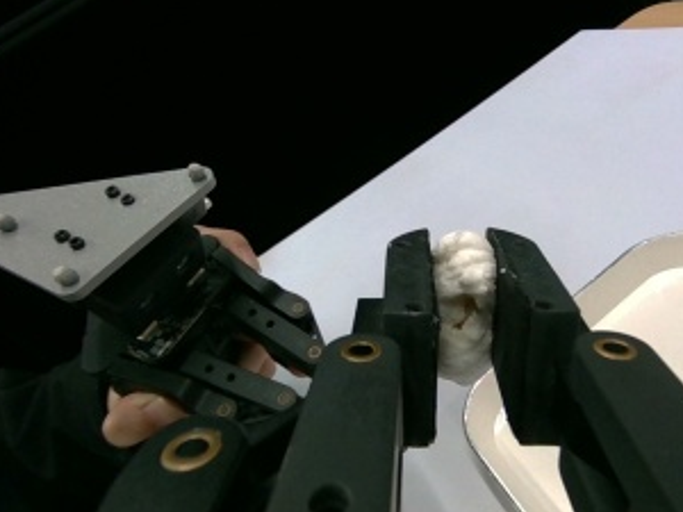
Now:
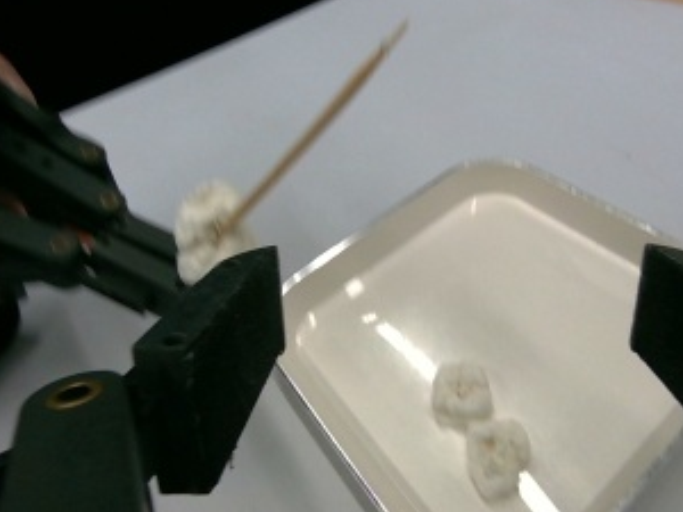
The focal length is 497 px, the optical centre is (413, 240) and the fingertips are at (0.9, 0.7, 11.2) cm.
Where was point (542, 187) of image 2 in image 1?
out of view
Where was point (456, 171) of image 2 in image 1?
[634, 252]
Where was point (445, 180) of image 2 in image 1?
[623, 262]
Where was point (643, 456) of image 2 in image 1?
out of view
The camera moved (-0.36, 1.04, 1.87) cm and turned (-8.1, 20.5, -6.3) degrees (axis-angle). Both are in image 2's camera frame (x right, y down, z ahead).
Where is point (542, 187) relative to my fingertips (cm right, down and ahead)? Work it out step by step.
Match in image 1: out of view, so can't triangulate
Estimated depth ≈ 24.0 cm
Right of the camera = (x − centre x) × depth ÷ focal length = (542 − 413) × 24.0 ÷ 497 = 6.2 cm
Down from the camera = (y − centre y) × depth ÷ focal length = (187 − 240) × 24.0 ÷ 497 = -2.6 cm
From the fingertips = (right, down, depth) − fingertips = (6.2, -2.6, 24.0) − (0.9, 0.7, 11.2) = (5.3, -3.3, 12.8) cm
Between the fingers? no
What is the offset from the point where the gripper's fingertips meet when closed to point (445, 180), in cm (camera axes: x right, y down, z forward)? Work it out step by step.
Match in image 1: (623, 262)
Lens distortion: small
Corrected for the turn = (623, 262) rotated by (8.1, -20.5, 6.3) degrees = (434, 204)
Parallax in y = 204 − 180 = 24 px
Pixels from centre = 204 − 240 = -36 px
Depth = (focal length × move down − pixels from centre × move ahead) ÷ parallax = (497 × 1.04 − (-36) × 1.87) ÷ 24 = (516.88 − (-67.32)) ÷ 24 = 584.2 ÷ 24 = 24.3 cm
Right of the camera = (x − centre x) × depth ÷ focal length = (445 − 413) × 24.3 ÷ 497 = 1.6 cm
Down from the camera = (y − centre y) × depth ÷ focal length = (180 − 240) × 24.3 ÷ 497 = -2.9 cm
From the fingertips = (right, down, depth) − fingertips = (1.6, -2.9, 24.3) − (0.9, 0.7, 11.2) = (0.7, -3.6, 13.1) cm
Between the fingers? no
